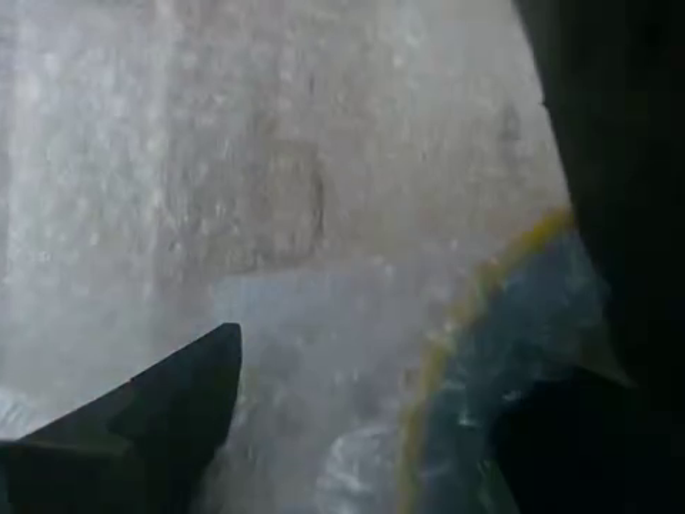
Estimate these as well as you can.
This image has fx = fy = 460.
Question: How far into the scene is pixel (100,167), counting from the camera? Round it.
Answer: 5 in

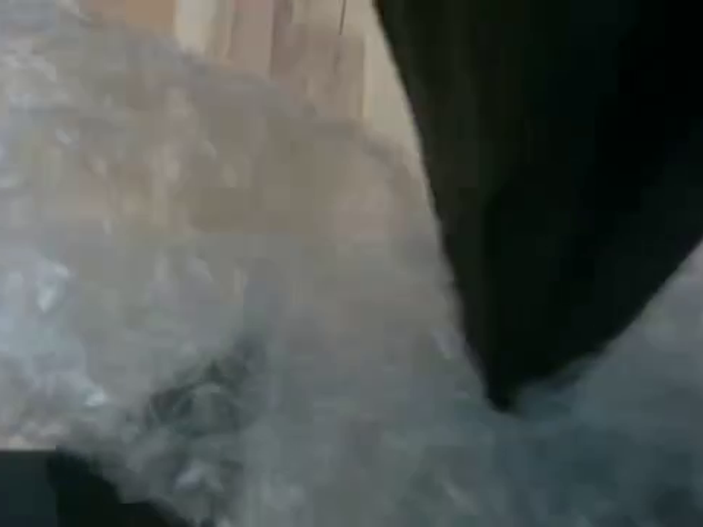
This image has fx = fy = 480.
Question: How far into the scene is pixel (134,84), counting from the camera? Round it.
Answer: 8 in

